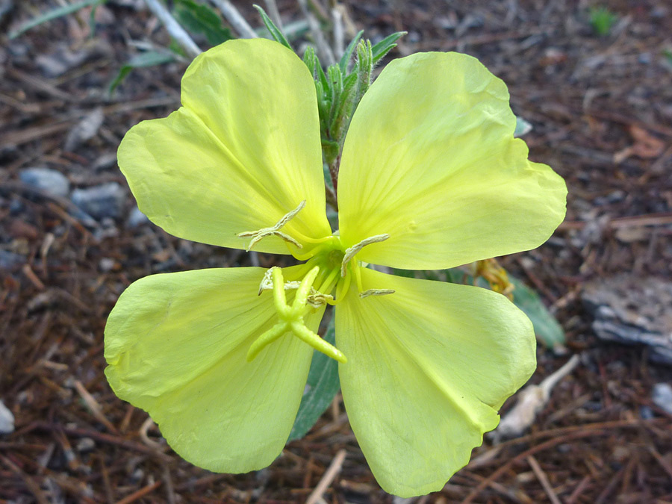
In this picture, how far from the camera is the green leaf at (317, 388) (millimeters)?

151 millimeters or so.

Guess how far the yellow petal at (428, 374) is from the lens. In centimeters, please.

It's about 11.8 centimeters away.

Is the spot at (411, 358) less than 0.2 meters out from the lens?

yes

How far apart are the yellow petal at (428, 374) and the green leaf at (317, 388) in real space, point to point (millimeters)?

Somewhere around 39 millimeters.

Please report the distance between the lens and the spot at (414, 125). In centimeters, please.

The camera is 11.7 centimeters from the spot at (414, 125).

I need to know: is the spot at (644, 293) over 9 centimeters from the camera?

yes

